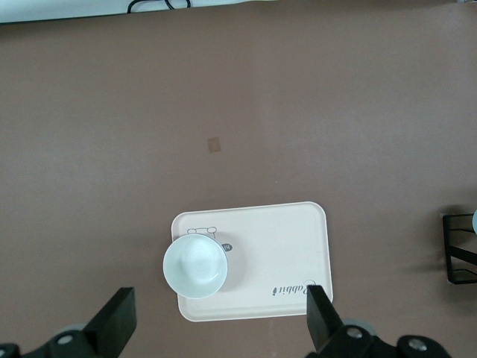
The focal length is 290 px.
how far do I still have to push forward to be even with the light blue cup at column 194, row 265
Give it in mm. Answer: Estimated 393 mm.
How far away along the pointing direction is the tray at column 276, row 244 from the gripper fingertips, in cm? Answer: 40.2 cm.
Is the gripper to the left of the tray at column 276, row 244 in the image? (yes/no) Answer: Yes.
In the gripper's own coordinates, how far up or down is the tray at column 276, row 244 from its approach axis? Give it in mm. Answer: Move 96 mm down.
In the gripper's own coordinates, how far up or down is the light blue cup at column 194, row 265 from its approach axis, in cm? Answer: You'd move 13.6 cm down.
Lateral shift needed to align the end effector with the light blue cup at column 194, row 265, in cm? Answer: 8.1 cm to the left or so.
